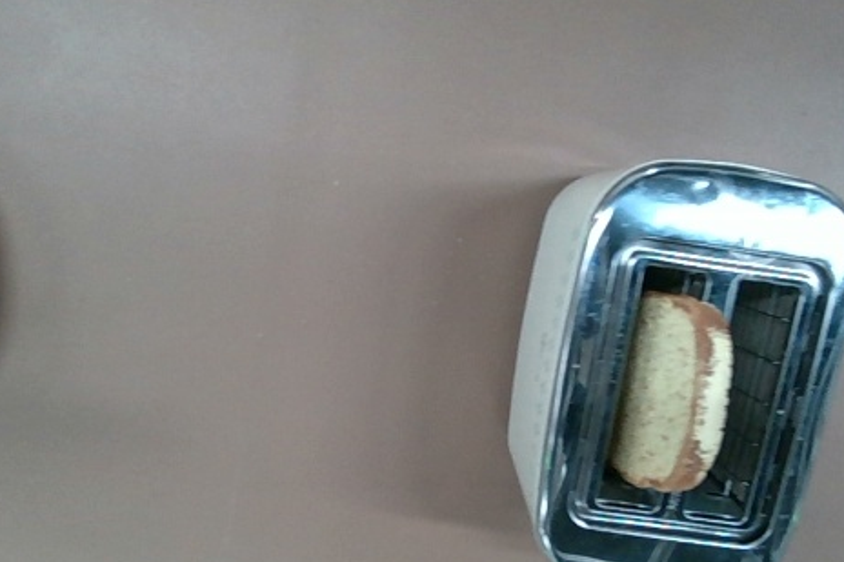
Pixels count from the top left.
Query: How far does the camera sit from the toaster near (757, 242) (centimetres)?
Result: About 37.0 centimetres.
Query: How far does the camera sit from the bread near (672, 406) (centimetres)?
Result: About 36.7 centimetres.
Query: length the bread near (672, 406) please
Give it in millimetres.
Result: Somewhere around 104 millimetres.
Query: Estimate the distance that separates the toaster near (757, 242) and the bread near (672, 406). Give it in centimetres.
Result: Roughly 9.8 centimetres in a straight line.
